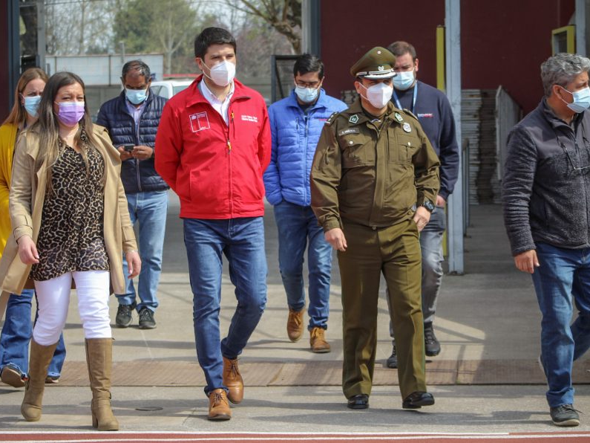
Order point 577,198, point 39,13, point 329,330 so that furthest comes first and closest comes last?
point 39,13
point 329,330
point 577,198

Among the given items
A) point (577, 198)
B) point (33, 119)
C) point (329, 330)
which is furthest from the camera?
point (329, 330)

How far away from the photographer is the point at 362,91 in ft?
33.3

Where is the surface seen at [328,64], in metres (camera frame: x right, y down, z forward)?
(0.51, -2.41, 28.66)

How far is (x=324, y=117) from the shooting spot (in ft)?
42.2

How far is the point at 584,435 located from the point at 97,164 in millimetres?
2849

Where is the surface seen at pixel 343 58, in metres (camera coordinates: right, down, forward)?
(0.75, -2.51, 28.73)

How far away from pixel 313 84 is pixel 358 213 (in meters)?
2.69

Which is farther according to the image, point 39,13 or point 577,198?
point 39,13

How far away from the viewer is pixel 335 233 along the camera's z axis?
32.3ft

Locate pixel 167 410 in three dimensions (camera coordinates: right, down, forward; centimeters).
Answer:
(-71, 105, 1037)

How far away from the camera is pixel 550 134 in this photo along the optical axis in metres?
9.43

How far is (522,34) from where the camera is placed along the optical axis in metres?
30.6

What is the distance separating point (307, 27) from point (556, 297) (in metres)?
19.2

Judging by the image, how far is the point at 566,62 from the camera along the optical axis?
30.8 feet

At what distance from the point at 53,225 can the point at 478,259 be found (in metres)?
10.1

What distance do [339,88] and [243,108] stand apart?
18.7 metres

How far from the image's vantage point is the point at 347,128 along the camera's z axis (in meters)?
10.1

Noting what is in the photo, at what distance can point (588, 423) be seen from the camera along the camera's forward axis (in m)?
9.43

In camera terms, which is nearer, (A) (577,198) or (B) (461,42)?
(A) (577,198)

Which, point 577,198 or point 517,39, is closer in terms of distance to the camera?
point 577,198

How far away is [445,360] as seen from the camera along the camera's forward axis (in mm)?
12099

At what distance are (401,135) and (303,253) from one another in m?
2.98
